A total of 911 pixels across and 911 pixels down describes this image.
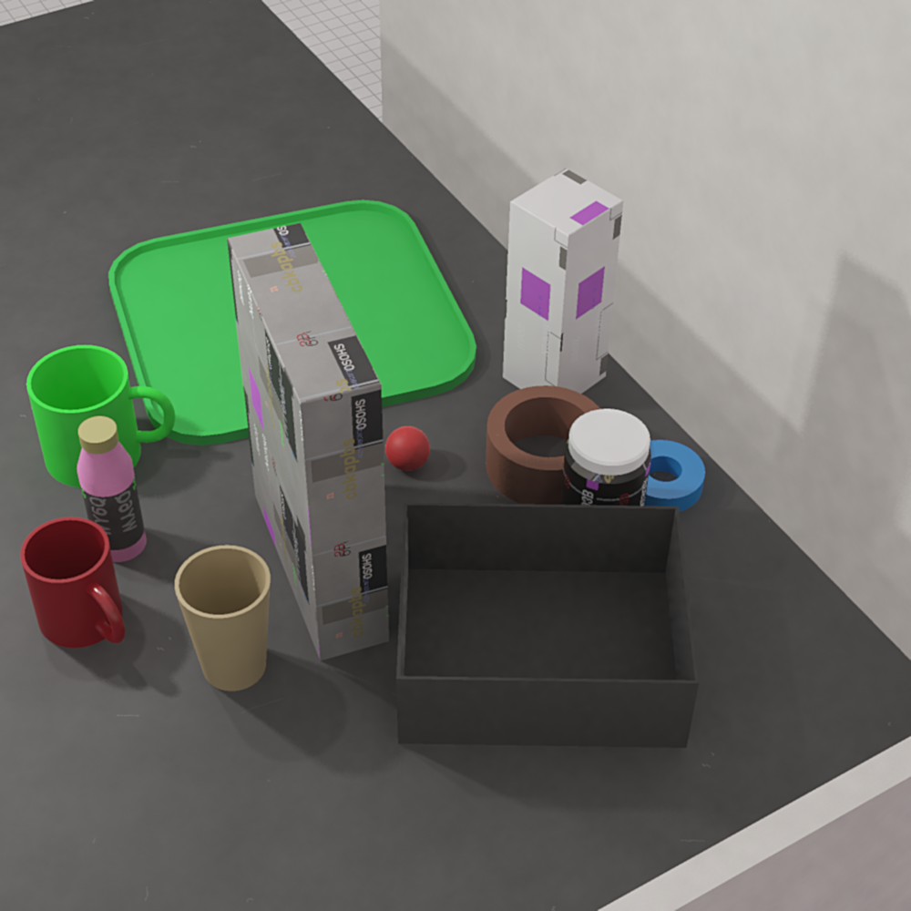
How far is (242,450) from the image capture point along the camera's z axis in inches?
58.28

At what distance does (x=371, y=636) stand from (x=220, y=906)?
253 millimetres

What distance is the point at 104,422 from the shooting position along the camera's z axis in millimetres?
1311

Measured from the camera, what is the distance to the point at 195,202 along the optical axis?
1.739 m

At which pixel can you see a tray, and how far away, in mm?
(199, 319), 1602 mm

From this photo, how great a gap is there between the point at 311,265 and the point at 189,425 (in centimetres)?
33.3

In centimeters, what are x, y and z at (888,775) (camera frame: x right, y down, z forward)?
(23.8, 17.6, 90.2)

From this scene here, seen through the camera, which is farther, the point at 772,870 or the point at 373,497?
the point at 373,497

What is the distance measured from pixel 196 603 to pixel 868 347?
71.8 cm

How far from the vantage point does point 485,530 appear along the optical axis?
1344mm

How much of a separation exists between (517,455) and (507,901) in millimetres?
402

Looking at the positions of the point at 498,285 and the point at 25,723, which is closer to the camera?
the point at 25,723

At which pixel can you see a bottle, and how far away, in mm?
(110, 487), 1322 mm

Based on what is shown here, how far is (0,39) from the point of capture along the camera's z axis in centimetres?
196.1

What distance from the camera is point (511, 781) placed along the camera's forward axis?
123.7 cm

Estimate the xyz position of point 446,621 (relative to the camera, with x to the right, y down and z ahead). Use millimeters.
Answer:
(-7, 136, 1340)

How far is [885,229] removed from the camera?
4.947 ft

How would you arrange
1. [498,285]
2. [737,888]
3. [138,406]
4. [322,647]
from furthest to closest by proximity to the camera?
[498,285]
[138,406]
[322,647]
[737,888]

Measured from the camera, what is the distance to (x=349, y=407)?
113.1cm
